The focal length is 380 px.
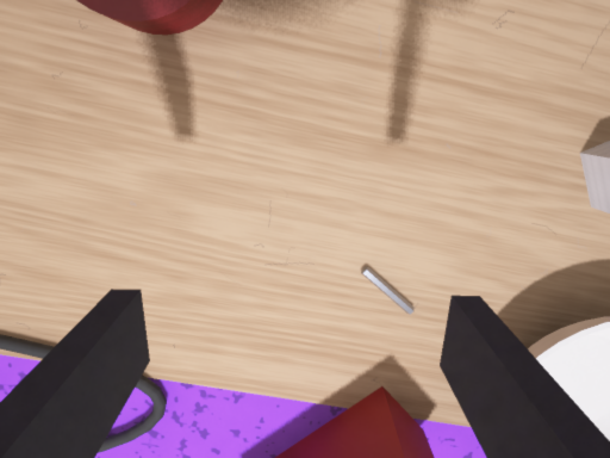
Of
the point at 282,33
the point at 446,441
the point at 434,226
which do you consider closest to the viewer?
the point at 282,33

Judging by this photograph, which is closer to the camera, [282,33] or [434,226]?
[282,33]

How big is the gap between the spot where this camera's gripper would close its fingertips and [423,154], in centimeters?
10.9

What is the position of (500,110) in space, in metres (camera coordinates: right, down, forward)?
(0.083, -0.050, 0.163)

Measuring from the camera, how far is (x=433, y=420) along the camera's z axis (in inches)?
8.45

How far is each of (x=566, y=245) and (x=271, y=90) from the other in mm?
155

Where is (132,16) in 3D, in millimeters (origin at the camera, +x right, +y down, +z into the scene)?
(-56, -69, 125)

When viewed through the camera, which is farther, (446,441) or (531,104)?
(446,441)

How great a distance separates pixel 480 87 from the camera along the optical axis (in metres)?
0.160

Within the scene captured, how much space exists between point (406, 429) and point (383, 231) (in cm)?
10.0

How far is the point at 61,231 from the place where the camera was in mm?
175

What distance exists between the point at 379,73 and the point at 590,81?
8.9 centimetres

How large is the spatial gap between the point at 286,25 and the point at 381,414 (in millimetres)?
182

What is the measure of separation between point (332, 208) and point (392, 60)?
66 millimetres

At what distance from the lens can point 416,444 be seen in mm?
188

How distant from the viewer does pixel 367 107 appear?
0.161m

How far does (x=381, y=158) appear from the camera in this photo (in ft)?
0.552

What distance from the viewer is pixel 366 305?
19.1 centimetres

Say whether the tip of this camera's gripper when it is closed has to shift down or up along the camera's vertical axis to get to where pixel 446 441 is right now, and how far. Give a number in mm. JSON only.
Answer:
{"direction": "down", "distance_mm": 99}

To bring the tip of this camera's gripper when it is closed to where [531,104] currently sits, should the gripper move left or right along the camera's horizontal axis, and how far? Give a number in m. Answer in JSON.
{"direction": "right", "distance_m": 0.098}

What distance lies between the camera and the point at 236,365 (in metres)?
0.200

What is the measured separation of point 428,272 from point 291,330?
0.074 metres

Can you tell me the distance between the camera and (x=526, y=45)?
15.5 centimetres

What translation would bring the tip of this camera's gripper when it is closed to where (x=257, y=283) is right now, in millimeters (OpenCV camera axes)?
(-21, 3, 94)

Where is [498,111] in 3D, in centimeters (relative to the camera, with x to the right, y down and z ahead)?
(8.2, -5.0, 16.3)

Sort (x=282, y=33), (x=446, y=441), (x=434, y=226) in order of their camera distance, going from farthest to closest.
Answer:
(x=446, y=441) → (x=434, y=226) → (x=282, y=33)

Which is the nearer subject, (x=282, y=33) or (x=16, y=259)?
(x=282, y=33)
